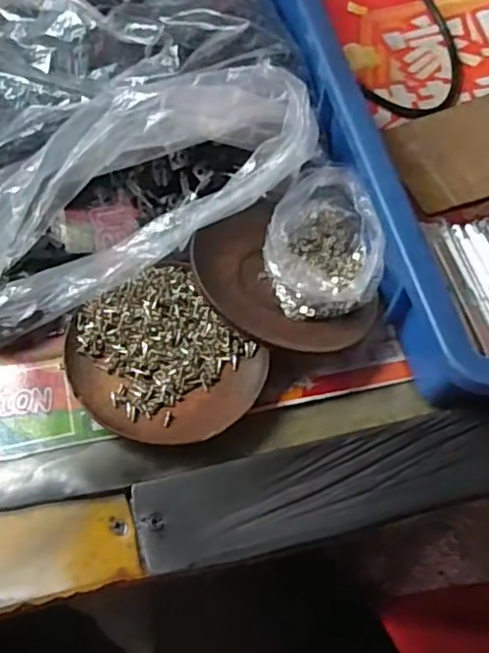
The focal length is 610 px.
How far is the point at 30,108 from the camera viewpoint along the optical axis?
1.372 ft

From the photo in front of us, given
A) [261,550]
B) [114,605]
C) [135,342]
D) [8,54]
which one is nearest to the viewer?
[261,550]

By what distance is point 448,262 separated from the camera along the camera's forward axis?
0.367 meters

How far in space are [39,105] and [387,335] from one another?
283 millimetres

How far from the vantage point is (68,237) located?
399 millimetres

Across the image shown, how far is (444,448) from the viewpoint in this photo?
1.131 feet

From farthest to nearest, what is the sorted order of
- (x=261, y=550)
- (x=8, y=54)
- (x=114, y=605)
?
(x=114, y=605) → (x=8, y=54) → (x=261, y=550)

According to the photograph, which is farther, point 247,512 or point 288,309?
point 288,309

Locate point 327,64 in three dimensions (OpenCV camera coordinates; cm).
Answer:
(4.7, -15.6, 38.5)

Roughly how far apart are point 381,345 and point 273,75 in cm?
17.4

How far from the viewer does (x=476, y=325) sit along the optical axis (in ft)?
1.151

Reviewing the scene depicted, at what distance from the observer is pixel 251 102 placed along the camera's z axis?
0.380 metres

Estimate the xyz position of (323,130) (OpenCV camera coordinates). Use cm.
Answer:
(4.9, -12.8, 42.2)

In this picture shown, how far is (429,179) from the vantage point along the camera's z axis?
42.8 cm

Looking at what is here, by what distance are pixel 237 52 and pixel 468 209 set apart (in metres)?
0.187

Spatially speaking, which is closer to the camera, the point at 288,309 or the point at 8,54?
the point at 288,309

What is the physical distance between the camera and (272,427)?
0.352 m

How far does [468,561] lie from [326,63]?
85.4cm

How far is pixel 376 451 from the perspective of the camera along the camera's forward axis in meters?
0.342

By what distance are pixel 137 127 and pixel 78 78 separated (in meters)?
0.095

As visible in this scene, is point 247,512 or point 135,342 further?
point 135,342

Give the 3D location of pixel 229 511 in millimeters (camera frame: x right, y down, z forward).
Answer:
(-10, 97, 315)

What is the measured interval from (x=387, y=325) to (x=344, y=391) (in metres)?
0.050
